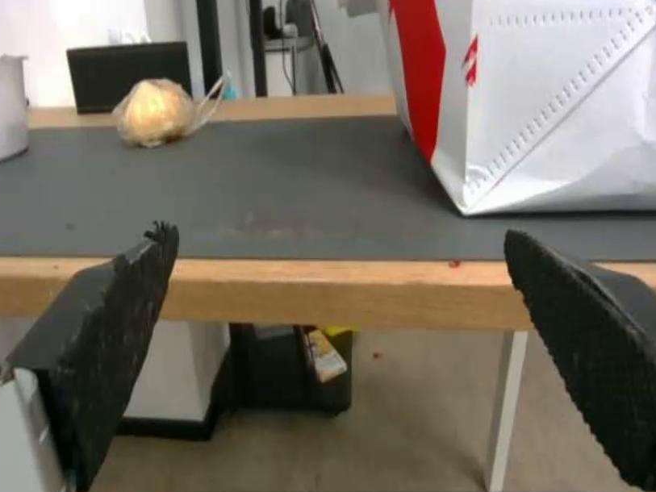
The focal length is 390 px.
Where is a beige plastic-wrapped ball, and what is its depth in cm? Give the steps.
Position in the image: (155, 114)
Edge pixels: (117, 123), (190, 99)
Span in pixels = √((190 − 117)² + (123 − 99)²) = 77 px
Physical span ≈ 9.5 cm
Distance from the camera = focal length × physical span ÷ span in pixels = 390 × 9.5 ÷ 77 = 48.1 cm
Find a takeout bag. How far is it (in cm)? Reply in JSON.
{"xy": [542, 66], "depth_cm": 25.6}
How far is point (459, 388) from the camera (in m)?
1.29
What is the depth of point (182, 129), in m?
0.53
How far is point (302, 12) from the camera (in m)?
2.71
